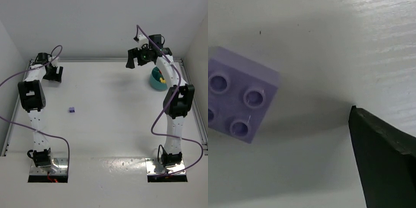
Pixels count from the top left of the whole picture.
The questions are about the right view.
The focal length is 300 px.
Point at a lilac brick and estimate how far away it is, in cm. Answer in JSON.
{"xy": [234, 94], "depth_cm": 12.6}
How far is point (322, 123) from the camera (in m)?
0.151
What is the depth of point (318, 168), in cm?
16.1
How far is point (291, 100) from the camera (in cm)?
14.7
